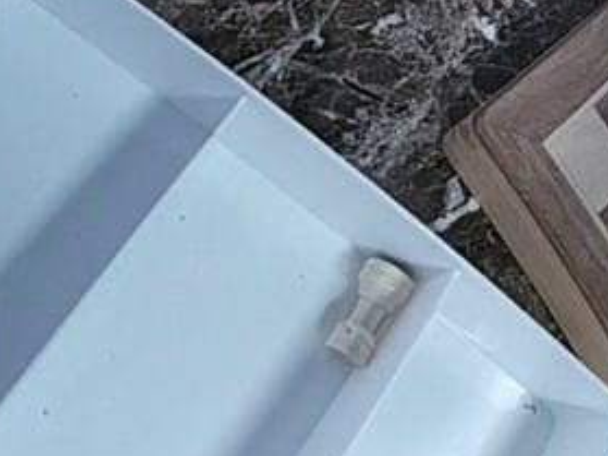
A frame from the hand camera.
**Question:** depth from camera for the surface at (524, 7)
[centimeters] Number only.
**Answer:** 30.4

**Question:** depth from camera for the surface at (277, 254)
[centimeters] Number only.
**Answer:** 23.4

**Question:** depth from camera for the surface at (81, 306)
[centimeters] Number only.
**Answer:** 20.3

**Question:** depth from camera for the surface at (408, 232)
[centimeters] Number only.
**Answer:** 21.7

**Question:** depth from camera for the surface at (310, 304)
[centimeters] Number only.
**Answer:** 23.5

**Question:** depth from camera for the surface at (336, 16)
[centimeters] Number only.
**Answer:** 26.8

